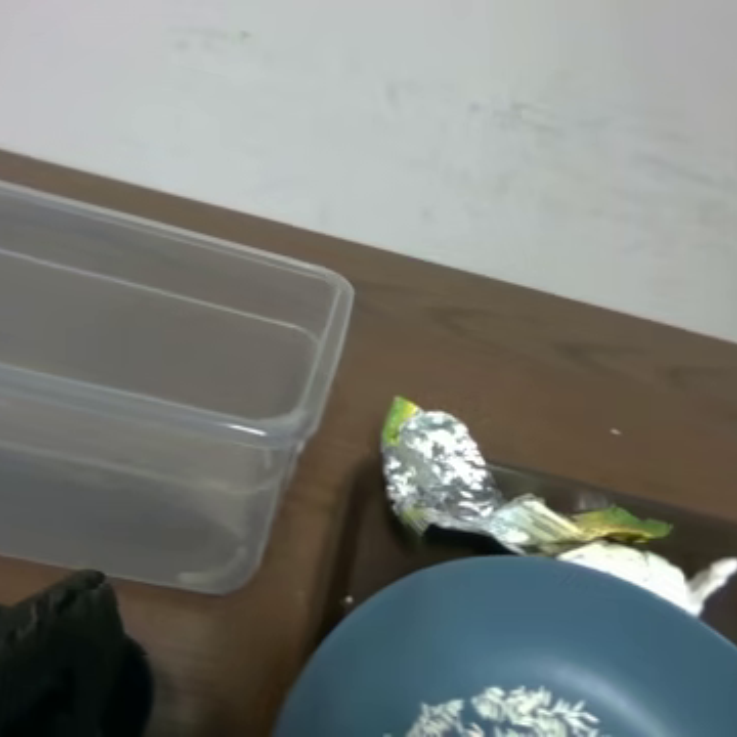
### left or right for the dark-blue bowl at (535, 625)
Right.

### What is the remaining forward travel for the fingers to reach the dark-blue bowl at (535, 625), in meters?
Roughly 0.122 meters.

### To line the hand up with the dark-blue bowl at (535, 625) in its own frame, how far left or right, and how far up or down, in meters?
Right by 0.043 meters, down by 0.135 meters.

